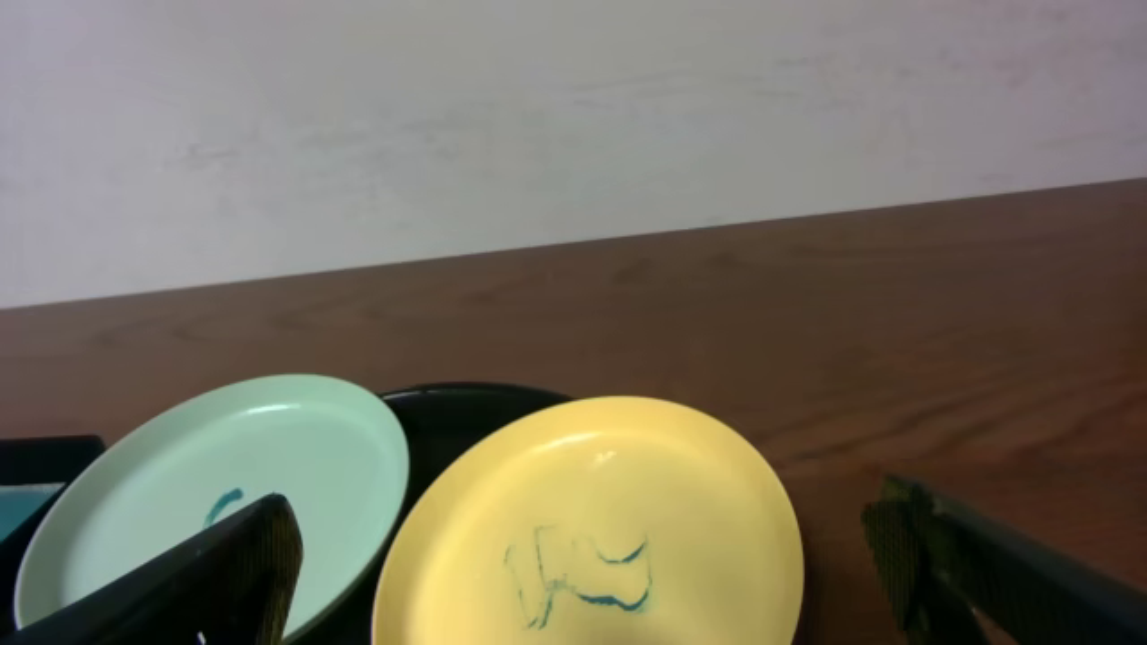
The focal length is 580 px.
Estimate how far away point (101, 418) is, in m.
0.45
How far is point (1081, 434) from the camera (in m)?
0.31
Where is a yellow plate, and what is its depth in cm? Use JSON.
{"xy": [603, 531], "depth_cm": 27.7}
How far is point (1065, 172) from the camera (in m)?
0.57
